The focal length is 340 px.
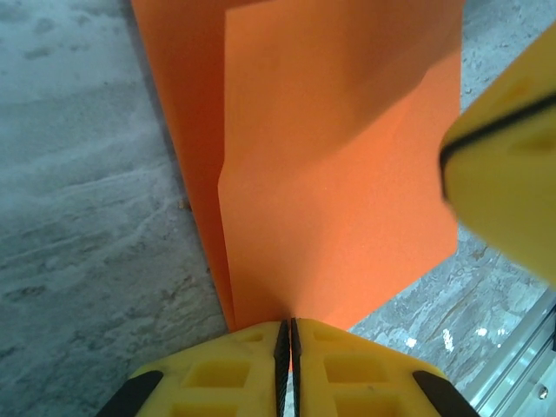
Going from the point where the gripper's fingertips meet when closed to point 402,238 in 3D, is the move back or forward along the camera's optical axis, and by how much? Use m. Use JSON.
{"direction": "forward", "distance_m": 0.019}

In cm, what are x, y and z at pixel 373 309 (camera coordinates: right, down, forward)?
(3.0, 3.4, 11.4)

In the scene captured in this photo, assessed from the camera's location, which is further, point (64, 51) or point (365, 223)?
point (365, 223)

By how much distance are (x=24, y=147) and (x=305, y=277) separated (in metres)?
0.07

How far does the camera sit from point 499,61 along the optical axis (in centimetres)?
11.8

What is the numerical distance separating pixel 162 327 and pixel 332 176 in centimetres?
5.3

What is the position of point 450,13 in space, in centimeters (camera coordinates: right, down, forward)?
(4.9, -5.6, 9.7)

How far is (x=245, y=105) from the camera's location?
70mm

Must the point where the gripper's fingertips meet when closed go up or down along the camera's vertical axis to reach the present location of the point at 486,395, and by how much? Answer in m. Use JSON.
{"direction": "down", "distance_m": 0.077}

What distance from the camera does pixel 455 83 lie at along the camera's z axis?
10.7 cm

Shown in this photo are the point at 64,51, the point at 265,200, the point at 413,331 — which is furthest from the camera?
the point at 413,331

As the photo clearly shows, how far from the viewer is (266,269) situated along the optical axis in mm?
83

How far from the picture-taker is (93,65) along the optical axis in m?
0.05

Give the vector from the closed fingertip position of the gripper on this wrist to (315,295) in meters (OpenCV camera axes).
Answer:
(0.008, -0.011, 0.003)

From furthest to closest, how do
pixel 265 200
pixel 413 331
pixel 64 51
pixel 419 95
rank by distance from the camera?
pixel 413 331, pixel 419 95, pixel 265 200, pixel 64 51

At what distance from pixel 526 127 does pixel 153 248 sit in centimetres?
6.7

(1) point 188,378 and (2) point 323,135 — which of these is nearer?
(1) point 188,378

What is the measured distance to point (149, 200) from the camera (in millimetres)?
65

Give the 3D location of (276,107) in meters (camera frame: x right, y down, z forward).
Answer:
(-0.001, -0.022, 0.074)

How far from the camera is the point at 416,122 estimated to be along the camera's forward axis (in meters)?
0.10

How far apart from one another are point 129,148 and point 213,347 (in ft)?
0.14

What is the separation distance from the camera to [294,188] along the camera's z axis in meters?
0.08

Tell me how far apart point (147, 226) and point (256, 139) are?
2.8 cm

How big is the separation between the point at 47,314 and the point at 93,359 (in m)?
0.01

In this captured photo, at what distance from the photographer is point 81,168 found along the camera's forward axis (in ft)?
0.19

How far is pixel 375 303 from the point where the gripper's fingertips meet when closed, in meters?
0.04

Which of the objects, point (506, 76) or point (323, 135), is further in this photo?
point (323, 135)
